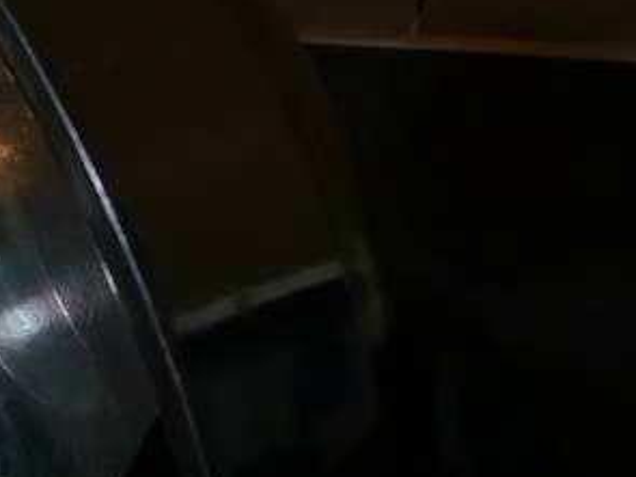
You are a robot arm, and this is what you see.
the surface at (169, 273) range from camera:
6.2cm
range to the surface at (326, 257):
7.4cm
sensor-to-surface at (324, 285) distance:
7.3cm
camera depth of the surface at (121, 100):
6.2cm
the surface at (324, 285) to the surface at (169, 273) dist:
1.6cm
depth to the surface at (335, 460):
7.3cm
